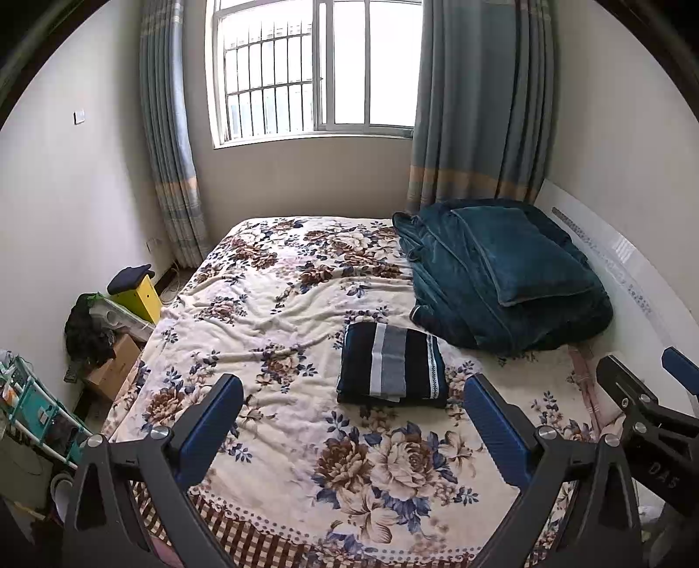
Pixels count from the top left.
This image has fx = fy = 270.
Input: What's the camera depth reading for the bed seen at (262, 284)? Use m. Answer in JSON.
Output: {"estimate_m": 1.10}
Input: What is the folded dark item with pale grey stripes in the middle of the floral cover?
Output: A folded striped cloth
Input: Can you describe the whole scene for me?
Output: A bed with a floral cover stands beneath a bright window with long curtains on both sides. A teal blanket and a folded striped cloth lie on top, while a box and other belongings are cluttered along the left wall. Dark gripper fingers with blue pads reach in from the bottom of the view.
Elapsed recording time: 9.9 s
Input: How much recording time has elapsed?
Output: The elapsed recording time is 9.9 seconds.
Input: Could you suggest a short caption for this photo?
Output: Robot gripper over a bedroom scene
